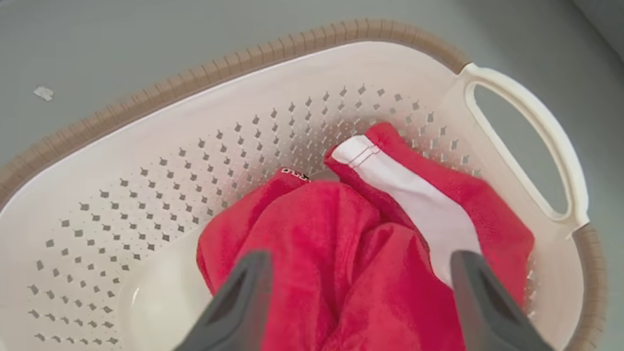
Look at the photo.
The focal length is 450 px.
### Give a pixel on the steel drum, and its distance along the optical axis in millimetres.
I don't see the steel drum anywhere in the frame.

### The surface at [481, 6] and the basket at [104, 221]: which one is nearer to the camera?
The basket at [104, 221].

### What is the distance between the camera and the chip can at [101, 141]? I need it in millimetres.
I can't see the chip can here.

